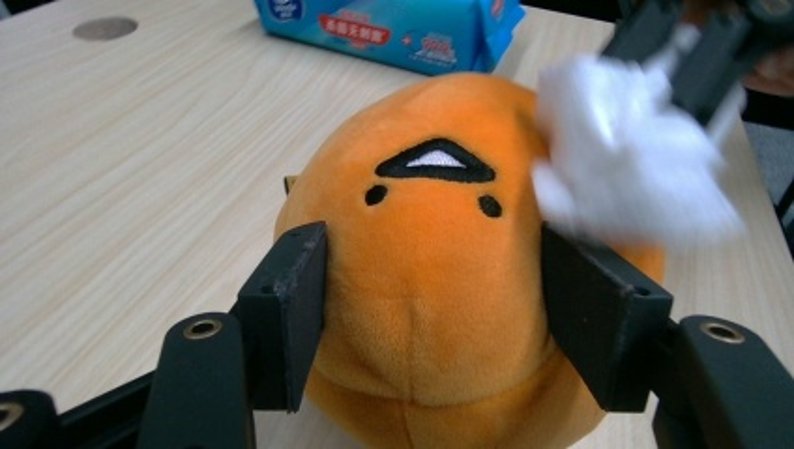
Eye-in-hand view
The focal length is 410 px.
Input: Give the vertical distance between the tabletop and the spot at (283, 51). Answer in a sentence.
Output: The spot at (283, 51) is 0 millimetres above the tabletop.
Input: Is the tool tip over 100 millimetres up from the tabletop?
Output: No
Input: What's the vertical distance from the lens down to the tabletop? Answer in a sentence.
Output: The camera is 160 millimetres above the tabletop.
